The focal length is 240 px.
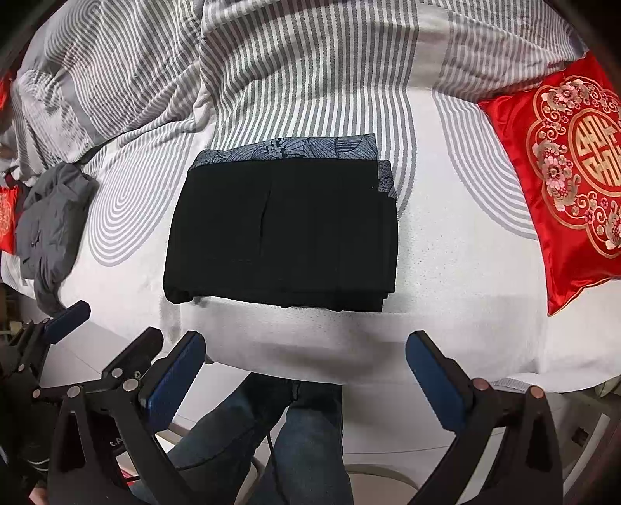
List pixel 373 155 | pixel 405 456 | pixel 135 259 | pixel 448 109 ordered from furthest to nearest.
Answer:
pixel 405 456 > pixel 135 259 > pixel 448 109 > pixel 373 155

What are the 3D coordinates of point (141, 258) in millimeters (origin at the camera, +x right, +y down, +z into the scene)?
(-321, -8, 386)

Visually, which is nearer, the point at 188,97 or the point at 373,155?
the point at 373,155

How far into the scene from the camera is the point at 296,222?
0.236 m

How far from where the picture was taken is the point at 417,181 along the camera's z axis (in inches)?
11.09

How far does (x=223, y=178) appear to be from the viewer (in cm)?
25.6

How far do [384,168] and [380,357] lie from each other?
0.737 ft

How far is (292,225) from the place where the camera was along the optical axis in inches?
9.31

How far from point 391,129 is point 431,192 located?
119 mm

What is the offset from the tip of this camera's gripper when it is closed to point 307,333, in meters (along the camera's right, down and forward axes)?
(0.000, 0.053, 0.168)

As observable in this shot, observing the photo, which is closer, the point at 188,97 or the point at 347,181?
the point at 347,181

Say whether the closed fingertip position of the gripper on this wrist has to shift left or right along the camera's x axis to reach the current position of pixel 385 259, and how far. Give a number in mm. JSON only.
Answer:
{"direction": "right", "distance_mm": 72}

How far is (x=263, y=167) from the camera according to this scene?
25.0cm

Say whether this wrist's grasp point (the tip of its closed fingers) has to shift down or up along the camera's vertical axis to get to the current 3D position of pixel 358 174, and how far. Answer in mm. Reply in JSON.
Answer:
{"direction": "up", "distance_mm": 126}

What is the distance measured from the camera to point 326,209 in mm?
231

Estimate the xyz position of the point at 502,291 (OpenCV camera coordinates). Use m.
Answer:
(0.264, 0.039, 0.243)

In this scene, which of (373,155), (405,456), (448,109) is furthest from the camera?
(405,456)

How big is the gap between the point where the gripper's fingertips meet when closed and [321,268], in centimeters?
10.5

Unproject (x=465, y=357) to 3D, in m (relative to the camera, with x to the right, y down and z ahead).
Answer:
(0.208, 0.124, 0.247)

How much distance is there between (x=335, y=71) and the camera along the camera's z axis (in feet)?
0.964

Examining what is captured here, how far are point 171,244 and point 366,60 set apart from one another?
0.395m

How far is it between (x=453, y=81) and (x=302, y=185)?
12.88 inches

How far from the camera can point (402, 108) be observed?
304 millimetres

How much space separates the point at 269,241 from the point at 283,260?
0.079ft

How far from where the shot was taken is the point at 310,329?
297 mm

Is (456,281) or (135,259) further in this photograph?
(135,259)

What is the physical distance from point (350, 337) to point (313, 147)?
22.5 cm
